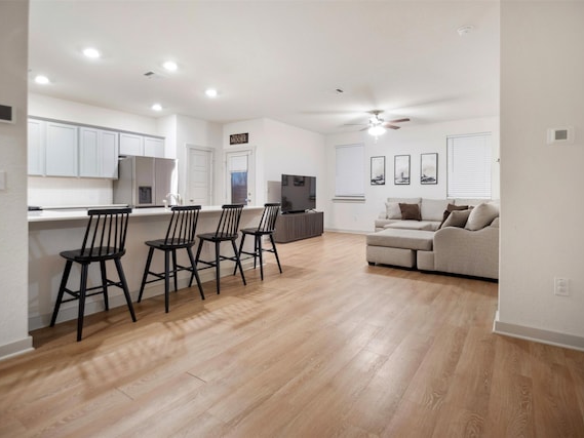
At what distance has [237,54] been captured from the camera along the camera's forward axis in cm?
392

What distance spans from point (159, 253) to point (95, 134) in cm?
368

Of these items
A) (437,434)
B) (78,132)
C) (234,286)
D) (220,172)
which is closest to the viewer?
(437,434)

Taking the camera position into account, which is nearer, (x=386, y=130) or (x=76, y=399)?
(x=76, y=399)

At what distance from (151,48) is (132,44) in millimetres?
190

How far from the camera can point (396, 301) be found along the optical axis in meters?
3.37

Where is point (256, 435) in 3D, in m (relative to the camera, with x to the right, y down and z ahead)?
(-0.16, 0.96, 1.47)

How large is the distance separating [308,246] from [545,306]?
457 cm

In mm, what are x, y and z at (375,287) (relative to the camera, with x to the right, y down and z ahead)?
(950, 788, 3839)

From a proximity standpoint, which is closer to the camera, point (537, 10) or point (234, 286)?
point (537, 10)

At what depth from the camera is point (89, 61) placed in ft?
13.3

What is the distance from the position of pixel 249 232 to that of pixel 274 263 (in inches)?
44.5

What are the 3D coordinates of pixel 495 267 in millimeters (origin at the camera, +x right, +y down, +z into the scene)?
(2438, 580, 4051)

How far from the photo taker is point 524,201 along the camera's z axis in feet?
8.19

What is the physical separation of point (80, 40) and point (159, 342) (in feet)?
10.7

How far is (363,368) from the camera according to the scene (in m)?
2.06

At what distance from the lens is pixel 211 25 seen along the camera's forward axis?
128 inches

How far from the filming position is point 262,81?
4.86 metres

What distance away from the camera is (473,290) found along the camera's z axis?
3.77 meters

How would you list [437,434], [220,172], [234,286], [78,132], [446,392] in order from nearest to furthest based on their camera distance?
[437,434] → [446,392] → [234,286] → [78,132] → [220,172]

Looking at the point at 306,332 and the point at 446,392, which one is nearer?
the point at 446,392

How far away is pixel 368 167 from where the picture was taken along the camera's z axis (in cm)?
874

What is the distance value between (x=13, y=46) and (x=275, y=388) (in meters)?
2.71
